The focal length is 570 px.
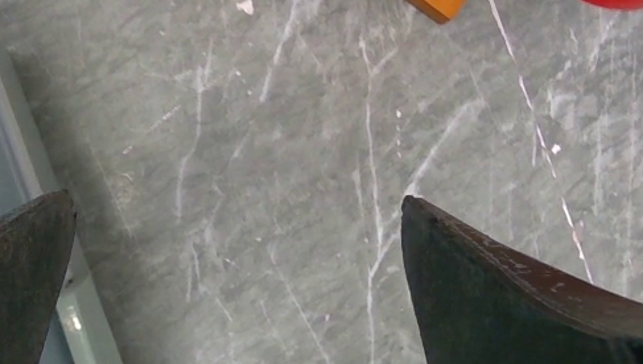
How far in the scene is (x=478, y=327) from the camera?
10.3 cm

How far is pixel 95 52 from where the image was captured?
1.238 feet

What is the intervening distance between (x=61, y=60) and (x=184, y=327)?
0.206 meters

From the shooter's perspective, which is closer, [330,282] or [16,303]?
[16,303]

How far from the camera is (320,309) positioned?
0.422 meters

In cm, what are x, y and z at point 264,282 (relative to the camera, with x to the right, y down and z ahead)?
(-4.2, 7.2, 41.2)

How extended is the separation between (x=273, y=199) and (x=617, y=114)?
27.8 centimetres

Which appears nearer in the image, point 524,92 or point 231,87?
point 231,87

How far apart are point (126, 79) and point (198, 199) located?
0.099 metres

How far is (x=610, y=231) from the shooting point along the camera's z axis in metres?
0.471

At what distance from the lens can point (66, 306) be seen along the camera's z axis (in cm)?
25.3

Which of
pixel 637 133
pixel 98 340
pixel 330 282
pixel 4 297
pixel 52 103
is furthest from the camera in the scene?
pixel 637 133

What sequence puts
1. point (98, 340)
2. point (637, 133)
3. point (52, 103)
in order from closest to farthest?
point (98, 340) < point (52, 103) < point (637, 133)

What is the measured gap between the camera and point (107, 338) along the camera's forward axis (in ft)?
0.919

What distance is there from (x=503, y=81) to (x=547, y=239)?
125 mm

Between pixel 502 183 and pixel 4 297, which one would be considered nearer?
pixel 4 297

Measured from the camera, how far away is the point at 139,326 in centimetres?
39.3

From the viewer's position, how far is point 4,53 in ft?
1.107

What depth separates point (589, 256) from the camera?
1.534ft

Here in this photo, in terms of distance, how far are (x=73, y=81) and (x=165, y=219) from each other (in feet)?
0.381

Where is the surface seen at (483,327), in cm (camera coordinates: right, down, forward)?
(2.7, 2.4, 10.1)

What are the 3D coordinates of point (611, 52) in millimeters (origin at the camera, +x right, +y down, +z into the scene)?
(225, -103, 465)

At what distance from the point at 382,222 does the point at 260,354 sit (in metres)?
0.129
